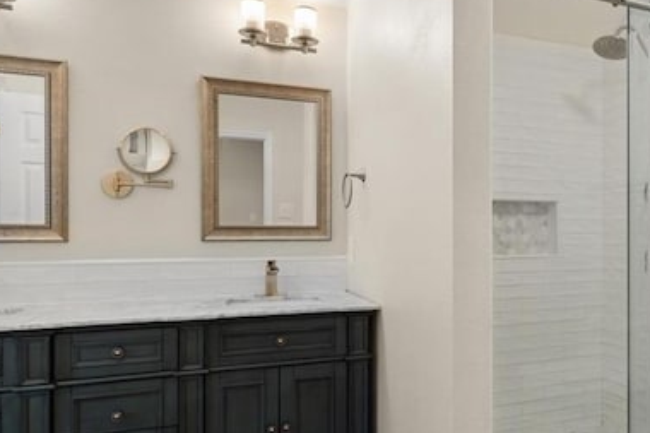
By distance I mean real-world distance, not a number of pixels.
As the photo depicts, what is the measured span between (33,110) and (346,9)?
59.0 inches

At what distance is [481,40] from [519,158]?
4.29 ft

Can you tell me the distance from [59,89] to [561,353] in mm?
2723

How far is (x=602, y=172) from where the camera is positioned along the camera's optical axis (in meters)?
2.50

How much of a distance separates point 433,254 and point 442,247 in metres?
0.08

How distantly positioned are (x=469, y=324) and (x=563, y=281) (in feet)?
4.94

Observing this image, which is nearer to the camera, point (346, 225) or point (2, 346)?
point (2, 346)

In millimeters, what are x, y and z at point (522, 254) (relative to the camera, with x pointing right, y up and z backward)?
(1091, -207, -2538)

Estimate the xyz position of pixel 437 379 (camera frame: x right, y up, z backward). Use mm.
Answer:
(340, -489, -1421)

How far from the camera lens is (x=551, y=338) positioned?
2.47 m

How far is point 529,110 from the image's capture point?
8.16ft

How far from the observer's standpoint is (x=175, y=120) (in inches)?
97.7

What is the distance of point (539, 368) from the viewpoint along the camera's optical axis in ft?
7.97

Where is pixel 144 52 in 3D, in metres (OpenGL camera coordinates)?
(-0.80, 0.75, -2.46)

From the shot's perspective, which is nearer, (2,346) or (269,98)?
(2,346)

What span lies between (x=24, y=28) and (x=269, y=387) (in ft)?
6.04

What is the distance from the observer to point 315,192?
258 cm

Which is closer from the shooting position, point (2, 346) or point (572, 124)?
point (2, 346)

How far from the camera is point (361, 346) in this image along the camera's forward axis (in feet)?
6.62

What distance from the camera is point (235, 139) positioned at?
2.52 metres

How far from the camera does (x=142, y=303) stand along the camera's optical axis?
2321 mm
